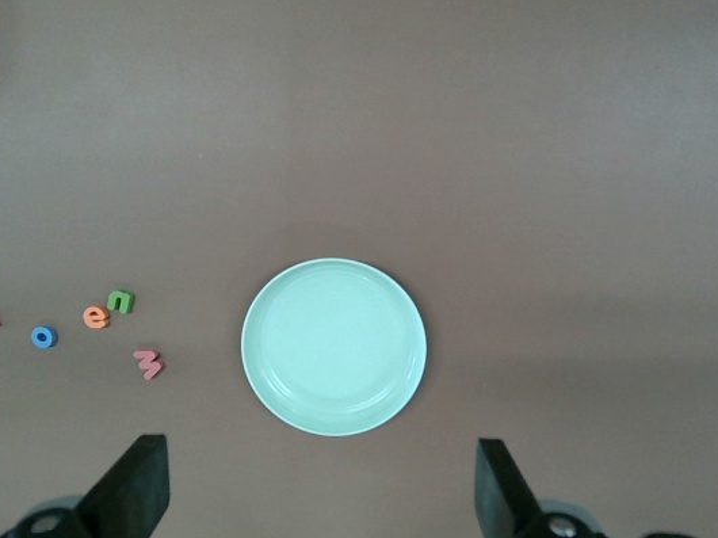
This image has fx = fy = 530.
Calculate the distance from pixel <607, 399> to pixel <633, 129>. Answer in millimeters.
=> 291 mm.
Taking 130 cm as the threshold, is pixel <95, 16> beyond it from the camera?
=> No.
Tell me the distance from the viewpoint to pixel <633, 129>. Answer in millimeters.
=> 530 mm.
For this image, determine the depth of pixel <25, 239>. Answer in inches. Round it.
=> 23 in.
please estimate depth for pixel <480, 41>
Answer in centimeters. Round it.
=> 52 cm.
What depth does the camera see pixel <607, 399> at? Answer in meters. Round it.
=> 0.58 m.
